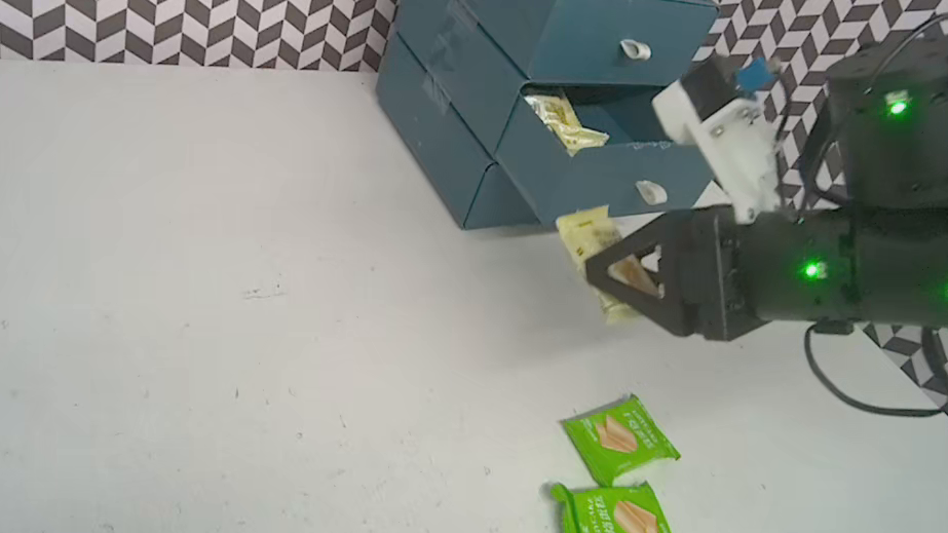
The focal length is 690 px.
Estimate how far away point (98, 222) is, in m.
0.506
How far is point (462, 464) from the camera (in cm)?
45.3
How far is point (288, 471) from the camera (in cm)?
41.2
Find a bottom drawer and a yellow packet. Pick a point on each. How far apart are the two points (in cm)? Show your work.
Bottom drawer: at (472, 185), depth ≈ 60.9 cm
Yellow packet: at (555, 112), depth ≈ 56.0 cm
Offset across the image ≈ 8.4 cm
Depth offset = 60.9 − 56.0 = 4.9 cm
Straight-line distance = √(offset across the image² + depth offset²) = √(8.4² + 4.9²) = 9.7 cm
